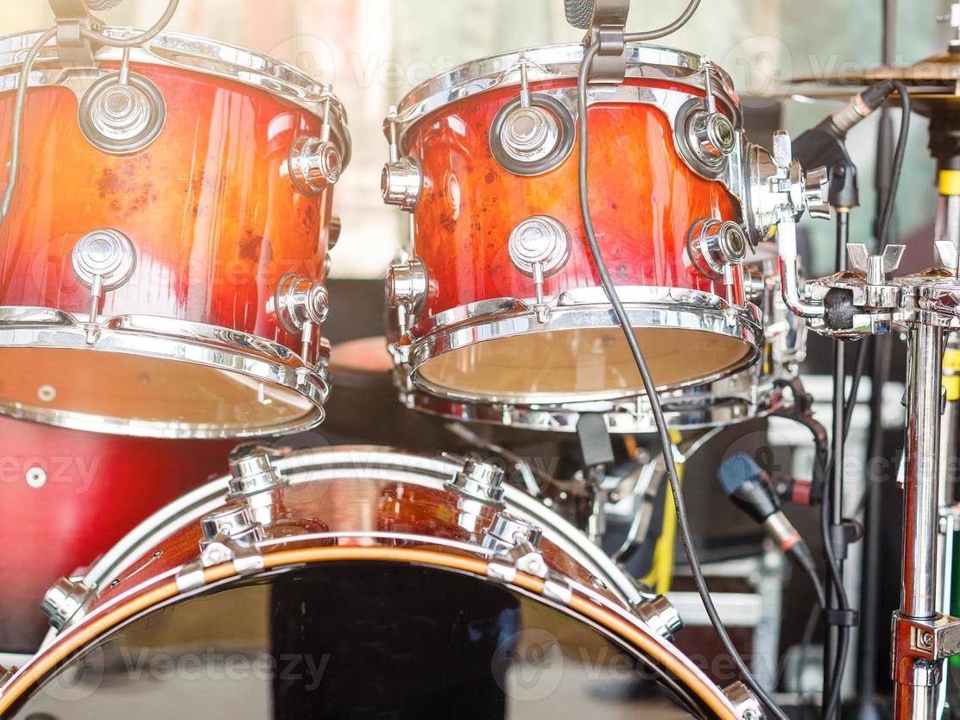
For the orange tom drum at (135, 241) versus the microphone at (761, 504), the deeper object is the microphone.
